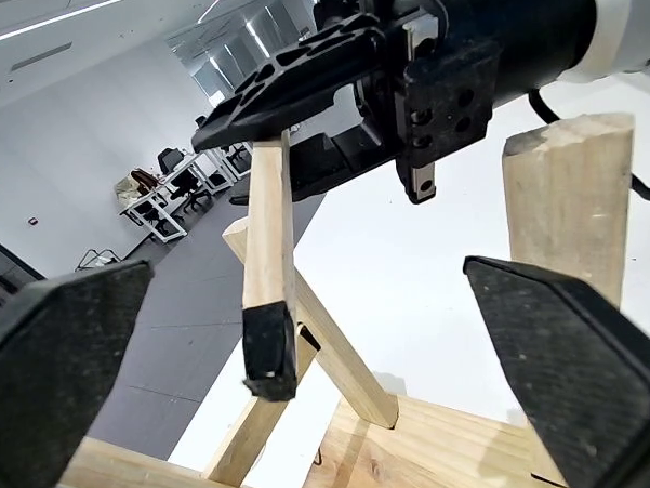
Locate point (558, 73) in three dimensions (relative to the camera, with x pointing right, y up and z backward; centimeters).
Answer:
(10.9, 7.9, -15.5)

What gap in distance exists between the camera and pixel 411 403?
301mm

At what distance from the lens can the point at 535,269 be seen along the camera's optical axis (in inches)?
2.78

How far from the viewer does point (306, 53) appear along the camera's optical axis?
5.14 inches

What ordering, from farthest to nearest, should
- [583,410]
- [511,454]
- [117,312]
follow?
[511,454], [117,312], [583,410]

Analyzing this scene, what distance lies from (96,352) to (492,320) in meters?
0.09

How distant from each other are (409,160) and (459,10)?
56 millimetres

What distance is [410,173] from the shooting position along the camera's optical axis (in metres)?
0.15

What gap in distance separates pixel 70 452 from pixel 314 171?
0.430ft

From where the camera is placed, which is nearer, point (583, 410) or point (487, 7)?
point (583, 410)

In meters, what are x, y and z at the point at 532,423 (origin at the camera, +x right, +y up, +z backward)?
(0.043, -0.038, -0.066)

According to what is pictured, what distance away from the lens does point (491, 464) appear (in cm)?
22.8

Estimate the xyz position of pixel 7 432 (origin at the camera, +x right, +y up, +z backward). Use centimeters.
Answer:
(-4.8, -2.8, -4.7)

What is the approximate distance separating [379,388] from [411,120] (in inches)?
9.42

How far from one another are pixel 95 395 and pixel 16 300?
2.6 centimetres

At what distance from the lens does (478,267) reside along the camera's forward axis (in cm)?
8.7

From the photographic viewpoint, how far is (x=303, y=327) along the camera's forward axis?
0.839 ft

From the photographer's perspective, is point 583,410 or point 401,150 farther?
point 401,150

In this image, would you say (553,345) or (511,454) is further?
(511,454)

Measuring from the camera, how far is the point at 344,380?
277mm

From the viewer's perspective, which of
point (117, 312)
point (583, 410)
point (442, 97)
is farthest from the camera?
point (442, 97)

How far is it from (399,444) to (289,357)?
0.847 feet

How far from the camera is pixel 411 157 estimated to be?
0.14 m
